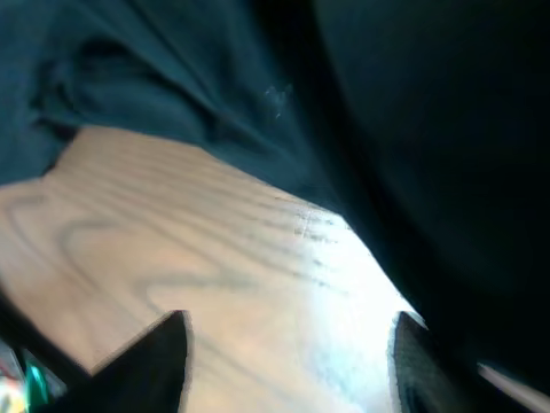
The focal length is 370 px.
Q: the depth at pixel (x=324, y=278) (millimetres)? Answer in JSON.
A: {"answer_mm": 145}
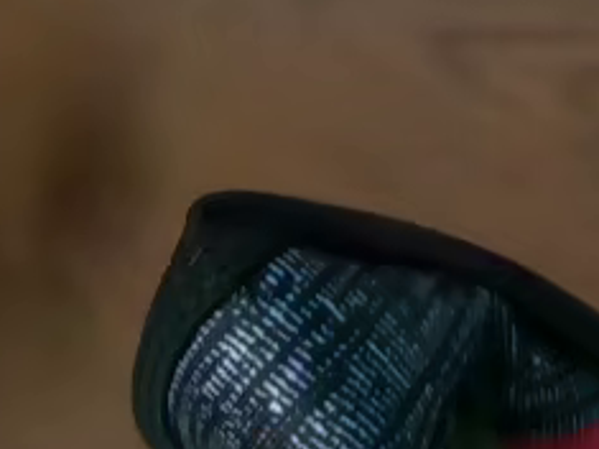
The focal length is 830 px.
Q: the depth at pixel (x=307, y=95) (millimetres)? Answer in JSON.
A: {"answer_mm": 514}
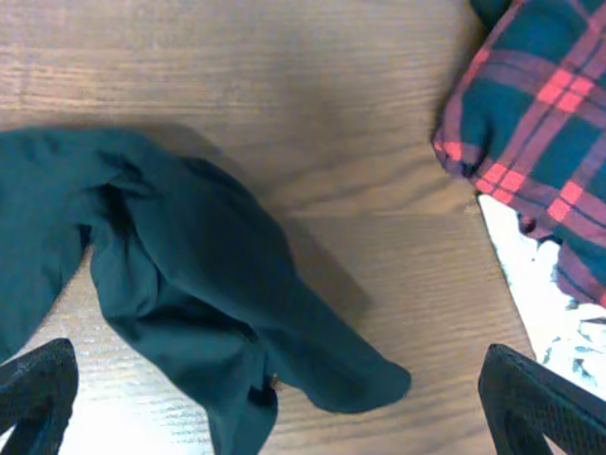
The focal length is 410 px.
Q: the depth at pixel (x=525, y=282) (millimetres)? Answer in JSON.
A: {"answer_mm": 315}
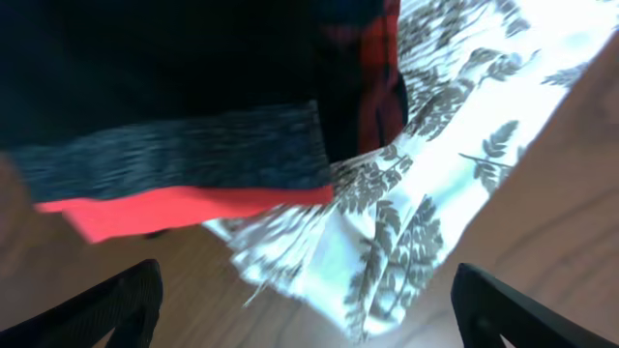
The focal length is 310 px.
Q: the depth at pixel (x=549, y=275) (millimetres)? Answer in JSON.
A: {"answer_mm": 202}
